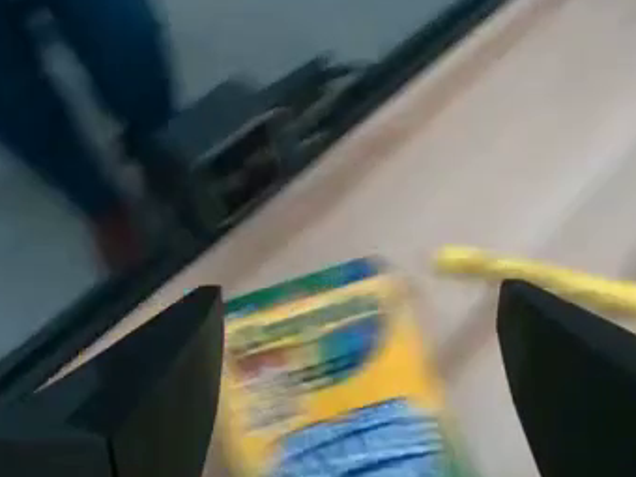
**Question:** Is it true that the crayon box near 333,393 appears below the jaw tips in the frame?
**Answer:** yes

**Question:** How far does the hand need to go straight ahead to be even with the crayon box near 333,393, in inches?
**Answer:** 2.7 inches

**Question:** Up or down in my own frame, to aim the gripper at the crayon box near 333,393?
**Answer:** down

